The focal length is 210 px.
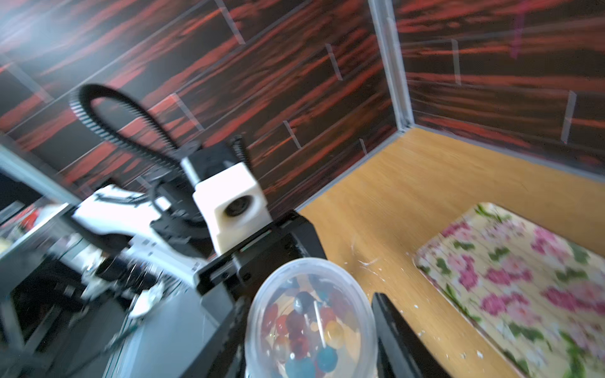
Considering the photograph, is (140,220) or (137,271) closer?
(140,220)

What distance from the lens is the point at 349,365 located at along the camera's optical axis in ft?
0.26

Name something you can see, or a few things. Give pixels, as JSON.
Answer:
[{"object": "translucent lid", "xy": [311, 304]}]

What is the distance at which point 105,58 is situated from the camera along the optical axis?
0.49 metres

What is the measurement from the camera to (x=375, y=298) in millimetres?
85

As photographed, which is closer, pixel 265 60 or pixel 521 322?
pixel 521 322

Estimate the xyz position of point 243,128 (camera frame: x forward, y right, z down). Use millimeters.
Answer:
(668, -200, -172)

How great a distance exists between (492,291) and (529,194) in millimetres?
229

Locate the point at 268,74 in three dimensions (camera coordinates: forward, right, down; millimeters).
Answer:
(628, -112, -314)

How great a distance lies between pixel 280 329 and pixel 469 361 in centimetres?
40.5

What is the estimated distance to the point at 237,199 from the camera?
137 mm

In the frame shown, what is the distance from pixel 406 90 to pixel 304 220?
2.503 ft

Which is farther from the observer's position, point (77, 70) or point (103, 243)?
point (77, 70)

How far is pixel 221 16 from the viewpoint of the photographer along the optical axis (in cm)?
53.4

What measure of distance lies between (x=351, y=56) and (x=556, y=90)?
0.49m

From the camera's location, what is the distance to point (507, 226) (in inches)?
16.63

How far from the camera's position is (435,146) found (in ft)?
2.21

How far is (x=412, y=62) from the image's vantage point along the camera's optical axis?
67.0 cm
